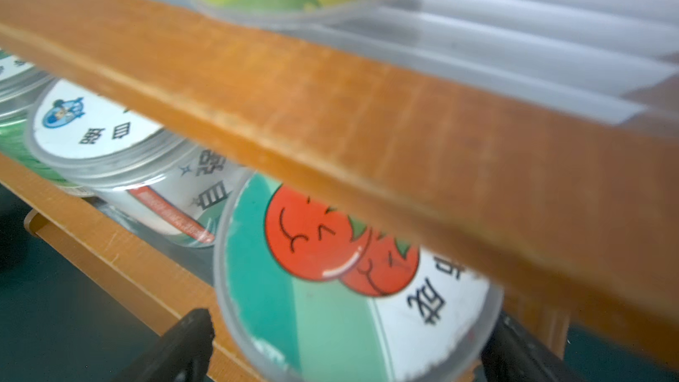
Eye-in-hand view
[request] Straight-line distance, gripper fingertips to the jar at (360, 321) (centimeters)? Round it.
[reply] ~4 centimeters
